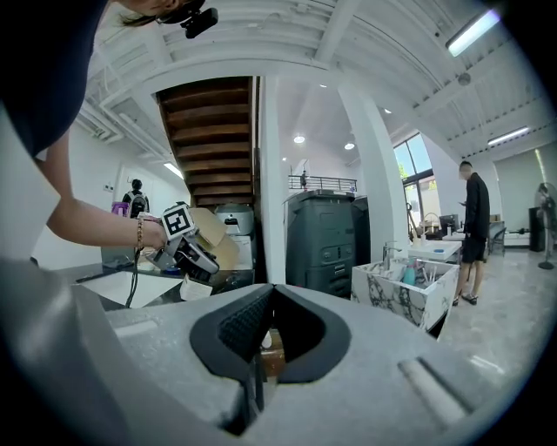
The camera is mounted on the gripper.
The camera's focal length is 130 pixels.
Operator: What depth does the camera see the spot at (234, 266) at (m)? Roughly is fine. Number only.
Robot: 0.80
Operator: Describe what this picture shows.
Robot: A fisheye view over a gripper's dark jaws shows a bright, high-ceilinged room where one person reaches in from the left with a device in hand and another stands at the right.
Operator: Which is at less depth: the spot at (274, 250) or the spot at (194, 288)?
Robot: spot at (194, 288)
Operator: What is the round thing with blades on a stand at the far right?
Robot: A fan
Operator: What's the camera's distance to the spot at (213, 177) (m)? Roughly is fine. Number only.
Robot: 2.10
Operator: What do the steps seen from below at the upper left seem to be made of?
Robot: They seem to be made of brown wood.
